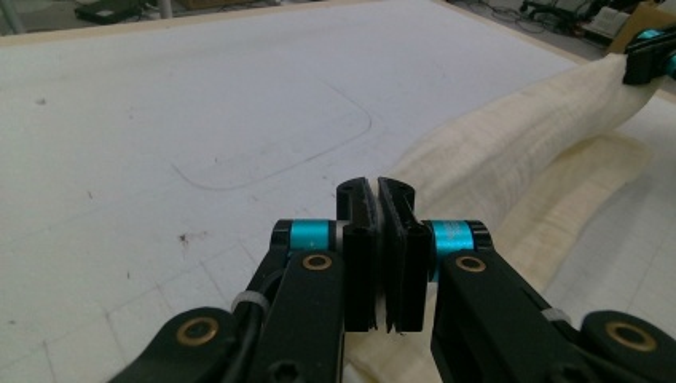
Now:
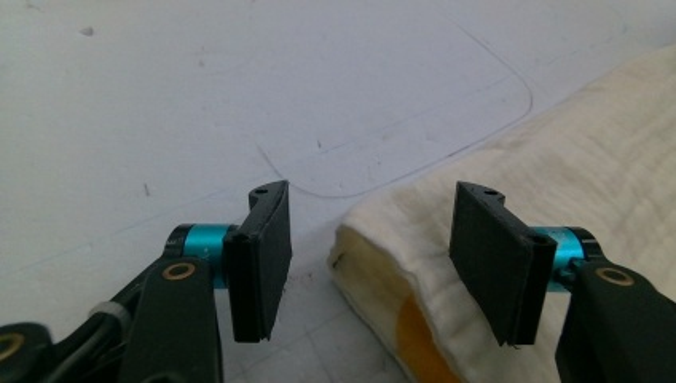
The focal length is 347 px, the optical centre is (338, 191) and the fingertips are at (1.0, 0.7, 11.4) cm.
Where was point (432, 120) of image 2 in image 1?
[298, 140]
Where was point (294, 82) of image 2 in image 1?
[199, 124]
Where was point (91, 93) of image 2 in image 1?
[46, 141]
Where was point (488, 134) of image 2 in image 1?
[336, 145]
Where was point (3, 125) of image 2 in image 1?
out of view
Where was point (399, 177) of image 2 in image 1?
[271, 175]
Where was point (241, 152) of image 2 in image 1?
[160, 168]
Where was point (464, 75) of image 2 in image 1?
[324, 111]
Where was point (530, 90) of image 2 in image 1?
[370, 117]
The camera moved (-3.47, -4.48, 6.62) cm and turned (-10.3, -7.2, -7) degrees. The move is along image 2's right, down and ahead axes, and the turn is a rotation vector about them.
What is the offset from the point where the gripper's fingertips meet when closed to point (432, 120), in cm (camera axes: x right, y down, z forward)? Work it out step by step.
Match in image 1: (298, 140)
Lens distortion: small
Corrected for the turn = (298, 140) rotated by (10.3, 7.2, 7) degrees = (352, 72)
Disparity in x = 352 − 432 = -80 px
Pixels from centre = 352 − 338 = 14 px
Depth = (focal length × move right − pixels from centre × move ahead) ÷ disparity = (347 × (-3.47) − 14 × 6.62) ÷ (-80) = (-1204.09 − 92.68) ÷ (-80) = -1296.77 ÷ (-80) = 16.2 cm
Right of the camera = (x − centre x) × depth ÷ focal length = (432 − 338) × 16.2 ÷ 347 = 4.4 cm
Down from the camera = (y − centre y) × depth ÷ focal length = (120 − 191) × 16.2 ÷ 347 = -3.3 cm
Offset = (right, down, depth) − fingertips = (4.4, -3.3, 16.2) − (1.0, 0.7, 11.4) = (3.4, -4.0, 4.8) cm
If I closed now, would that point be between the fingertips? no
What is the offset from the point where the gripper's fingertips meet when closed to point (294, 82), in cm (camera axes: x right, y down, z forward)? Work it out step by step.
Match in image 1: (199, 124)
Lens distortion: small
Corrected for the turn = (199, 124) rotated by (10.3, 7.2, 7) degrees = (254, 46)
Disparity in x = 254 − 294 = -40 px
Pixels from centre = 254 − 338 = -84 px
Depth = (focal length × move right − pixels from centre × move ahead) ÷ disparity = (347 × (-3.47) − (-84) × 6.62) ÷ (-40) = (-1204.09 − (-556.08)) ÷ (-40) = -648.01 ÷ (-40) = 16.2 cm
Right of the camera = (x − centre x) × depth ÷ focal length = (294 − 338) × 16.2 ÷ 347 = -2.1 cm
Down from the camera = (y − centre y) × depth ÷ focal length = (82 − 191) × 16.2 ÷ 347 = -5.1 cm
Offset = (right, down, depth) − fingertips = (-2.1, -5.1, 16.2) − (1.0, 0.7, 11.4) = (-3.1, -5.8, 4.8) cm
If I closed now, would that point be between the fingertips? no
